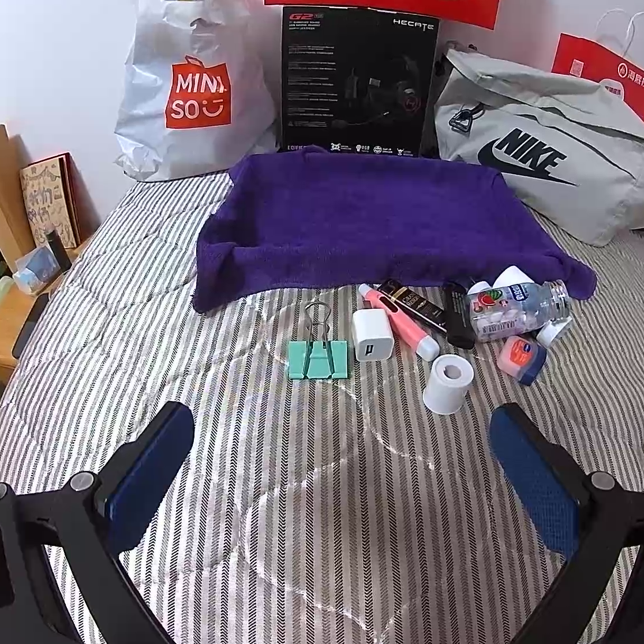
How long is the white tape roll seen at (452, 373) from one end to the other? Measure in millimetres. 41
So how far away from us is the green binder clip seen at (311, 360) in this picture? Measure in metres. 0.245
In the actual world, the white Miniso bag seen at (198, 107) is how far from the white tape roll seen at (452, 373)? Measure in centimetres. 40.1
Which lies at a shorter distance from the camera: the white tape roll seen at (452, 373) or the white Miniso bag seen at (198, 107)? white tape roll
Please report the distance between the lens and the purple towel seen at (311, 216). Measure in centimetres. 38.0
